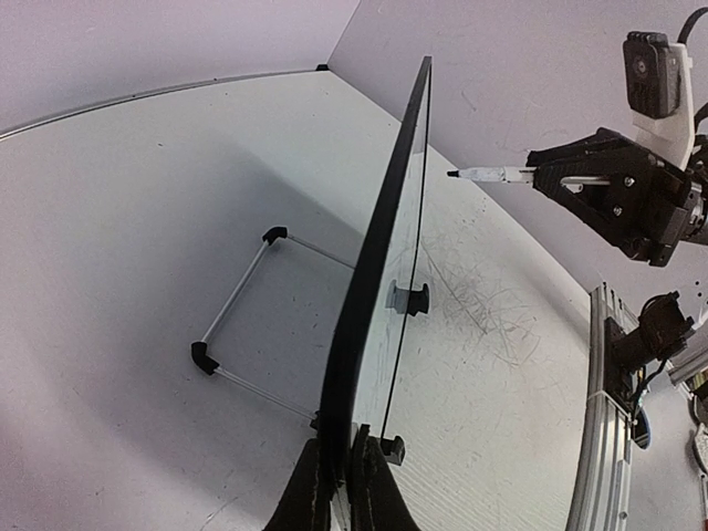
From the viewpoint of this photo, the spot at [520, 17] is 535 mm away.
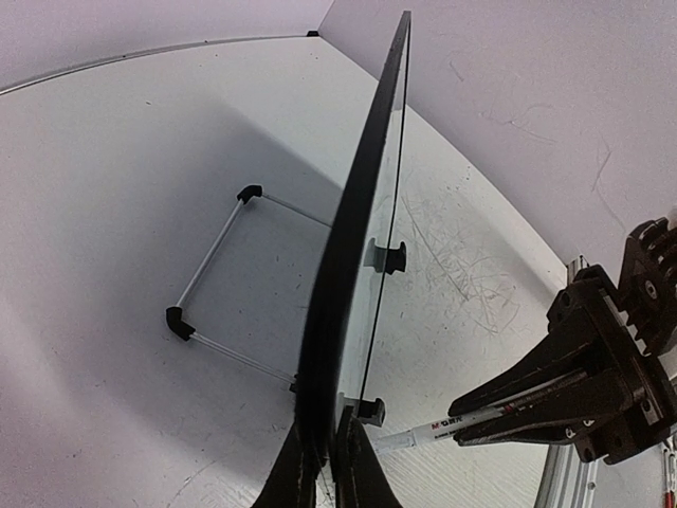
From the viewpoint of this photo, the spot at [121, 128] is 305 mm away.
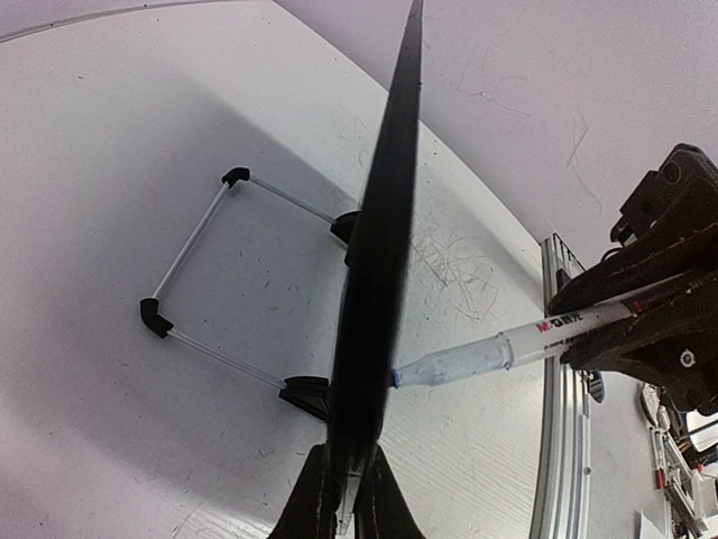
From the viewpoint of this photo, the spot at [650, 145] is 521 mm away.
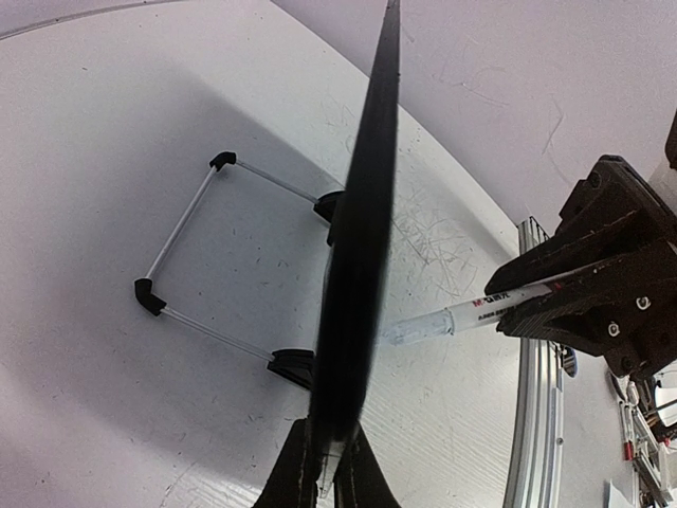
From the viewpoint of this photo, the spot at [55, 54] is 262 mm away.
